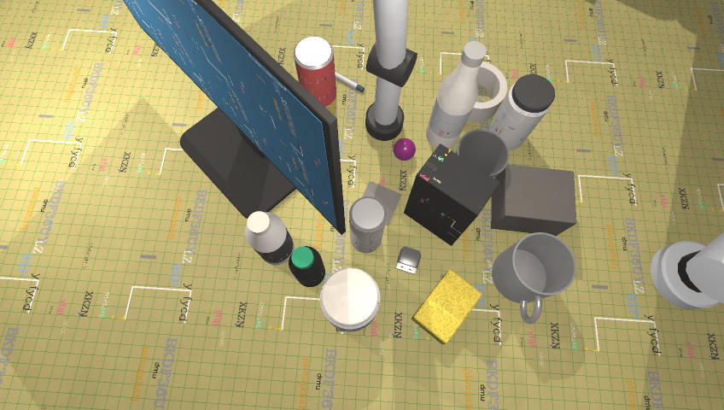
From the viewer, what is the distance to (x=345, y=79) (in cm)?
81.5

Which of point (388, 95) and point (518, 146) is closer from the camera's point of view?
point (388, 95)

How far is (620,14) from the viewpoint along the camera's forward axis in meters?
0.89

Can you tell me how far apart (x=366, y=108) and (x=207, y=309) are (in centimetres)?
44.8

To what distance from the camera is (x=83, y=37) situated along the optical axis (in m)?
0.85

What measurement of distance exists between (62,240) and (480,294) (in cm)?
68.8

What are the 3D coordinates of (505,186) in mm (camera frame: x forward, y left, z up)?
(679, -227, 29)

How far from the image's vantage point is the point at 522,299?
65.7 cm

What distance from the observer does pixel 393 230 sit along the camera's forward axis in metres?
0.73

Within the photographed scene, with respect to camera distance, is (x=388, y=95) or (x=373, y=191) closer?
(x=388, y=95)

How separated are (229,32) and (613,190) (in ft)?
2.29

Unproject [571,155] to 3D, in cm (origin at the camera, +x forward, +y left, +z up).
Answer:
(78.0, -38.1, 8.9)

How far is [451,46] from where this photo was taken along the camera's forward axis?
0.86 meters

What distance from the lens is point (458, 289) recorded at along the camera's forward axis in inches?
26.11

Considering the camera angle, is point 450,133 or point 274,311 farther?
point 450,133

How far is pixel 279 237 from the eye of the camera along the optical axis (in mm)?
609

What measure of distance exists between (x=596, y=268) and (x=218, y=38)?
26.10 inches
